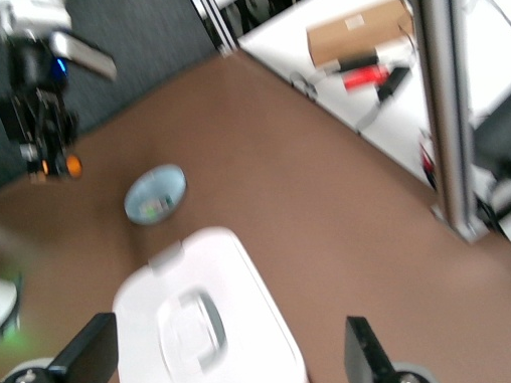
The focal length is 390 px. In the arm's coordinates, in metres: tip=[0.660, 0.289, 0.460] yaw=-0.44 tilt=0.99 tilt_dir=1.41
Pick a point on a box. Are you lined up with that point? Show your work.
Box: pixel (209, 342)
Spot straight below the gripper: below the picture
Error right in the picture ≈ -0.189 m
Error up in the picture ≈ 0.153 m
Picture right, in the arm's axes = (cos(yaw), sin(yaw)) = (cos(-0.44), sin(-0.44)) = (0.905, -0.426)
Picture up, in the arm's axes = (-sin(yaw), cos(yaw)) = (0.426, 0.905)
Move = error right × picture right + error up × picture up = -0.189 × (0.905, -0.426) + 0.153 × (0.426, 0.905) = (-0.106, 0.219) m
New position = tip + move = (0.660, 0.289) + (-0.106, 0.219) = (0.554, 0.508) m
Distance to move = √((-0.106)² + 0.219²) = 0.243 m
Lined up (within 0.02 m)? 0.243 ≥ 0.02, so no
